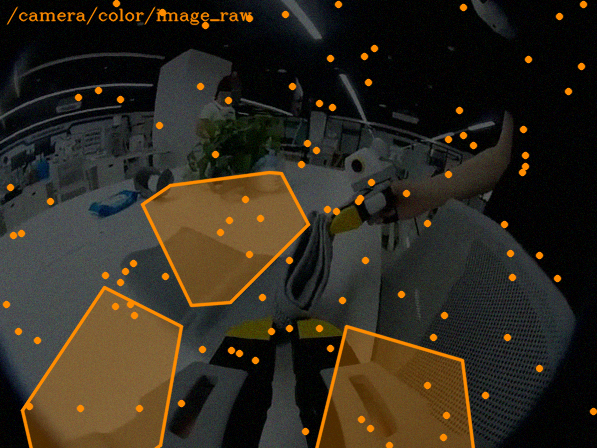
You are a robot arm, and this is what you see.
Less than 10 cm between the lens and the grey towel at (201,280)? No
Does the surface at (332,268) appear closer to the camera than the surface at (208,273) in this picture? No
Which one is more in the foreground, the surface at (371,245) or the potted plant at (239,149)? surface at (371,245)
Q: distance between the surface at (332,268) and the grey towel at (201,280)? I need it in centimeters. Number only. 22.4
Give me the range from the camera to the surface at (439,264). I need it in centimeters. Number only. 21.1
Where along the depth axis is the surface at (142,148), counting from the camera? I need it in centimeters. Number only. 254.0
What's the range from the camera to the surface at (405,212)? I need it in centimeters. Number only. 30.4
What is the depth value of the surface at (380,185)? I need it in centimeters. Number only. 27.9
